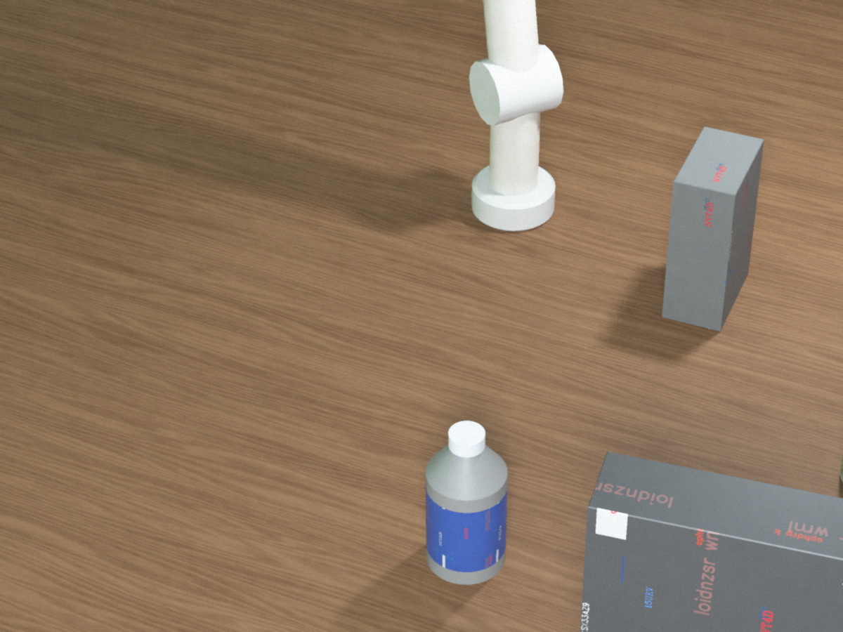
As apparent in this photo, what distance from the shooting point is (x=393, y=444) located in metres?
1.848

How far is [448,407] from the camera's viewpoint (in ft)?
6.193

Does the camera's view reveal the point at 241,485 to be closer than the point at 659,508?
No

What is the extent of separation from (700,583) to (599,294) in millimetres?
666

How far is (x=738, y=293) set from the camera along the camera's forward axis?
6.613 feet

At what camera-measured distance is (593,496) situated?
4.530 feet

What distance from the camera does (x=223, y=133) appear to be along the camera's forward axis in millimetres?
2251

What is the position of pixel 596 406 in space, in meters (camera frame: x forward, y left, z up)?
(1.887, -0.164, -0.084)

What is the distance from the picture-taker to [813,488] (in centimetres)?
179.9

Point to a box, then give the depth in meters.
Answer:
[711,227], 1.901 meters

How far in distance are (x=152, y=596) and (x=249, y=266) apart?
46.1 centimetres

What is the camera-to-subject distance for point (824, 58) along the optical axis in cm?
236.3

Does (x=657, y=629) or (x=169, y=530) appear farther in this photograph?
(x=169, y=530)

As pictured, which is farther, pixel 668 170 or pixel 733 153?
pixel 668 170

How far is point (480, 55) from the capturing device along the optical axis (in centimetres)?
237.4

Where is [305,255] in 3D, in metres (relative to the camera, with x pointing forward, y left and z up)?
(2.074, 0.119, 0.062)

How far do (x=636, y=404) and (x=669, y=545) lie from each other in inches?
20.61

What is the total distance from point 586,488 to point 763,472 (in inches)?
6.35
